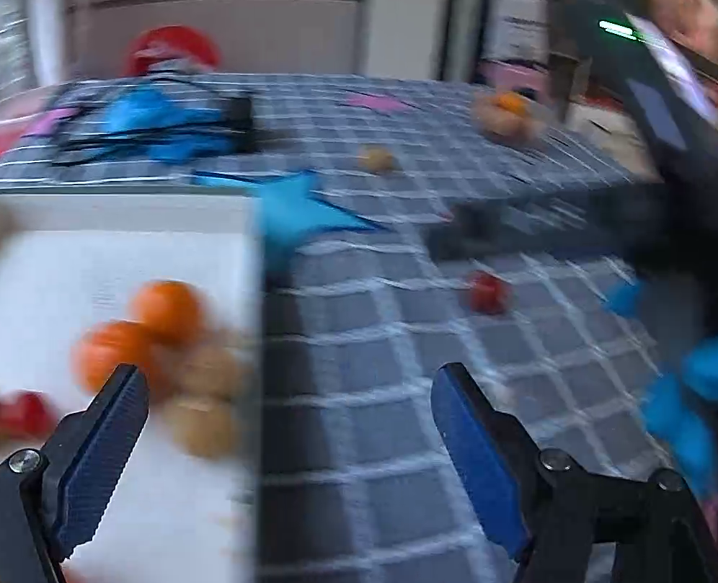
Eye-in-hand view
The camera sees the spot at (564, 403) at a depth of 0.22 meters.
The spot at (480, 281) and the spot at (564, 403) sit about 0.09 meters from each other.
In camera coordinates, the spot at (104, 481) has a depth of 0.08 meters.
